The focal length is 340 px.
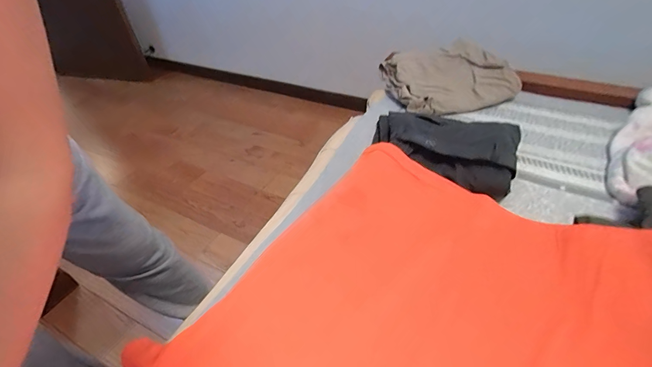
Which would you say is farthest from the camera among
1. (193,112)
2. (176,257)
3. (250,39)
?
(193,112)

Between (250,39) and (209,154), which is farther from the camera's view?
(250,39)

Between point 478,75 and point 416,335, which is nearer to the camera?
point 416,335

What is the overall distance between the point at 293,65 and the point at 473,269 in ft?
5.167

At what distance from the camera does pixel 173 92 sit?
92.68 inches

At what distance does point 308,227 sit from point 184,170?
1217mm

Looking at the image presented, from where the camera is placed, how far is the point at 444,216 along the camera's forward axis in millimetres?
529

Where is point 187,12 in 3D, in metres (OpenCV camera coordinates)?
(-0.873, -1.075, 2.118)

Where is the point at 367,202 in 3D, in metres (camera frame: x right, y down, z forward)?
(0.070, 0.031, 0.568)

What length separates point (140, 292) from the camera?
2.496 ft

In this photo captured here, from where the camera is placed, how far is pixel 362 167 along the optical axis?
1.910 feet

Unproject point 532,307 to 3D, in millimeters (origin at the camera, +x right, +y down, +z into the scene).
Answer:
(264, 159, 431)

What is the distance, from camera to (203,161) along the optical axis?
65.04 inches

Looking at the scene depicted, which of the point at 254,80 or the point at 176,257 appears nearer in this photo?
the point at 176,257

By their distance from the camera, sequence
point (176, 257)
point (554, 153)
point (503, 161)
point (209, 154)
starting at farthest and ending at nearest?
point (209, 154)
point (176, 257)
point (554, 153)
point (503, 161)

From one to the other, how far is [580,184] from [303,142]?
129.2 centimetres

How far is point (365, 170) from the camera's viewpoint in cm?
57.9

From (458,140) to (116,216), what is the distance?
60.9 cm

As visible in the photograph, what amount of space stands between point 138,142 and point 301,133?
89.3 centimetres

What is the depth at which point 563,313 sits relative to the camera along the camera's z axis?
0.407 metres

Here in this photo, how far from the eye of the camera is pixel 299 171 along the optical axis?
1484mm

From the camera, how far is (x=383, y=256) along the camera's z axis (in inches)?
21.40

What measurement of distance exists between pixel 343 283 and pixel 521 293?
9.81 inches
